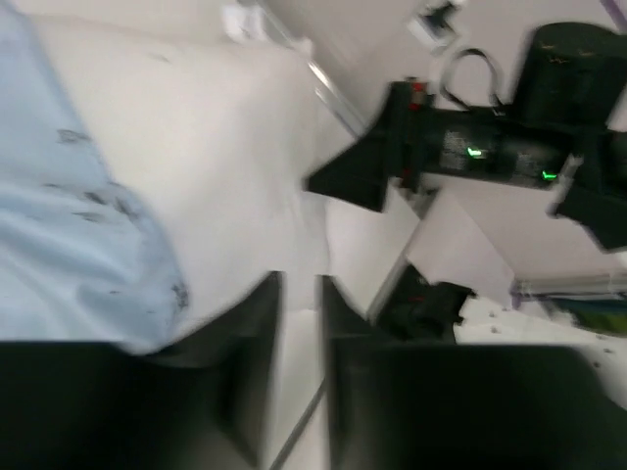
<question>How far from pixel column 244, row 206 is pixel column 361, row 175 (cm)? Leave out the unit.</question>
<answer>11.3</answer>
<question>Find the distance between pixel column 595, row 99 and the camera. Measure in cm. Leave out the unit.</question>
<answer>25.0</answer>
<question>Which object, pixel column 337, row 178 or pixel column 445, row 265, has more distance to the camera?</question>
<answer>pixel column 445, row 265</answer>
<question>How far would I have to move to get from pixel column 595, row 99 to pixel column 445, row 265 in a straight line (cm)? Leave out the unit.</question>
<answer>49.2</answer>
